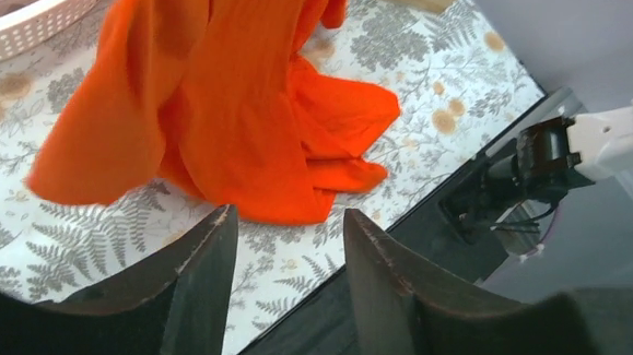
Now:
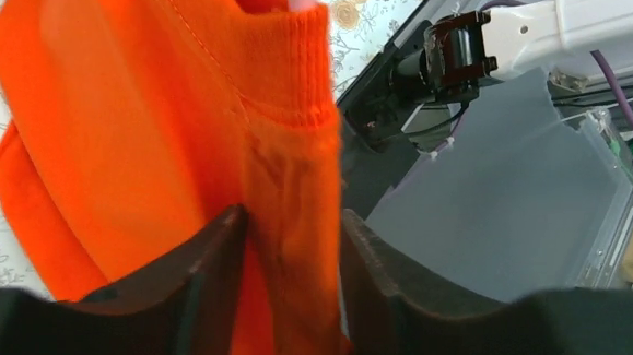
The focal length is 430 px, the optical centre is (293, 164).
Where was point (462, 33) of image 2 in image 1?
[550, 134]
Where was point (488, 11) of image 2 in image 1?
[577, 119]
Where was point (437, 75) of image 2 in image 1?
[527, 169]
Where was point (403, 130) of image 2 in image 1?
[493, 229]
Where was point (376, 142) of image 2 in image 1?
[467, 234]
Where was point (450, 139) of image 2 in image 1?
[540, 246]
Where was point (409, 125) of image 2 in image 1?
[499, 225]
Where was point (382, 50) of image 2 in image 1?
[474, 157]
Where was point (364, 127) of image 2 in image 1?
[456, 218]
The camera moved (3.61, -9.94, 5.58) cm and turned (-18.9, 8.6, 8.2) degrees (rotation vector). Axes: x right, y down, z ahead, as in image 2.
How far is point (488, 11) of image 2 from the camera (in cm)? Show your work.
In image 1: (577, 119)
Lens distortion: small
With the camera's turn undone = (577, 119) rotated by (18.9, -8.6, -8.2) degrees = (497, -63)
Shift in y = -63 - 11 = -74 px
Pixels from centre = -63 - 164 = -227 px
Depth = (focal length * move down - pixels from centre * move ahead) / shift = (430 * (-9.94) - (-227) * 5.58) / (-74) = (-4274.2 - (-1266.66)) / (-74) = -3007.54 / (-74) = 40.6 cm
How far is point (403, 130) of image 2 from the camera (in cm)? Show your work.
In image 1: (493, 229)
Lens distortion: small
With the camera's turn undone = (493, 229) rotated by (18.9, -8.6, -8.2) degrees = (418, 63)
Shift in y = 63 - 130 = -67 px
Pixels from centre = 63 - 164 = -101 px
Depth = (focal length * move down - pixels from centre * move ahead) / shift = (430 * (-9.94) - (-101) * 5.58) / (-67) = (-4274.2 - (-563.58)) / (-67) = -3710.62 / (-67) = 55.4 cm
